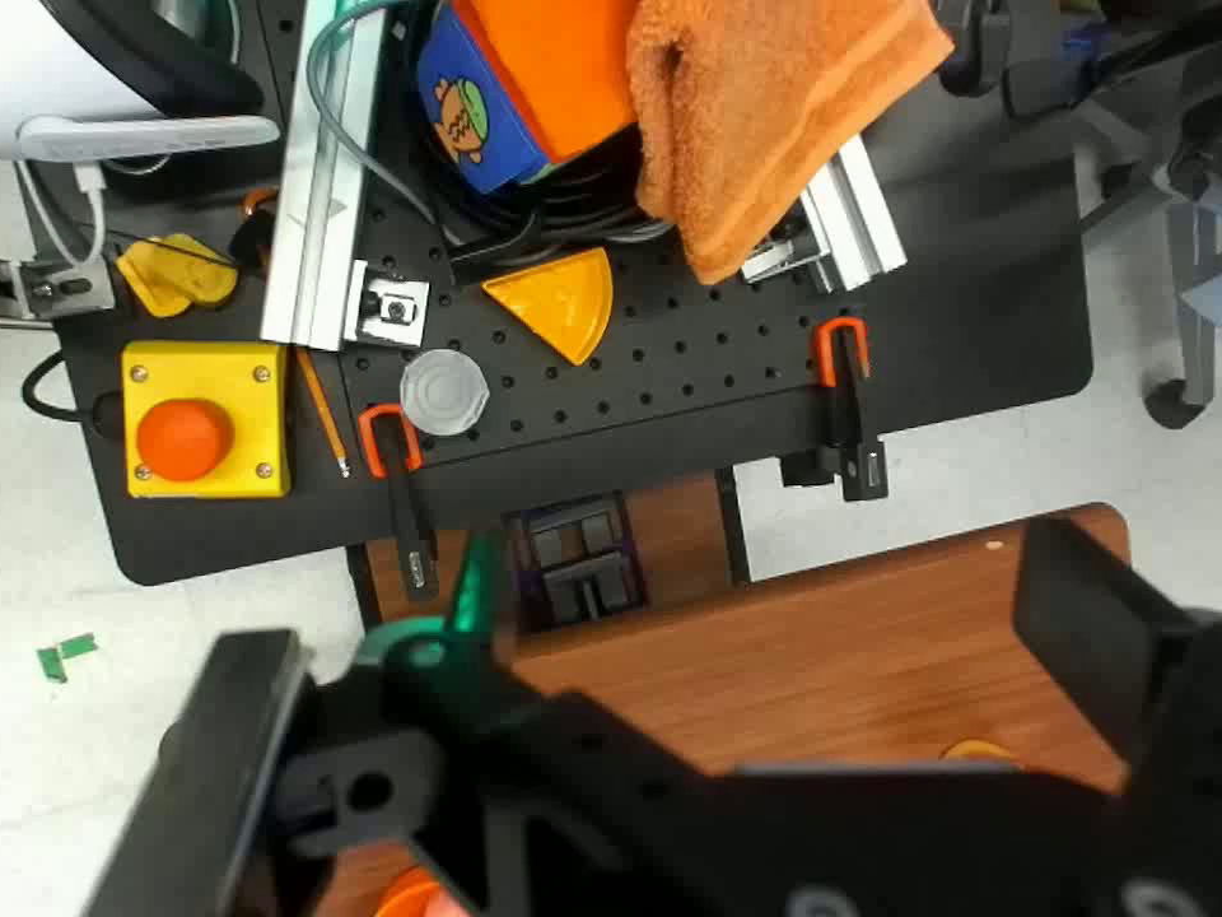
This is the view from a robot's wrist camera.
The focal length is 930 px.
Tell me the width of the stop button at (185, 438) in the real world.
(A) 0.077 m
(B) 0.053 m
(A) 0.077 m
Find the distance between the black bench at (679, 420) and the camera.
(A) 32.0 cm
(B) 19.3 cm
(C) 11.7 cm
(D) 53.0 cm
(D) 53.0 cm
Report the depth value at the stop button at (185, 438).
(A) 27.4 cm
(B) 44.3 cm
(B) 44.3 cm
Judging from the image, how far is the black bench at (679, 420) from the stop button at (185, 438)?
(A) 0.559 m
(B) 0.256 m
(B) 0.256 m
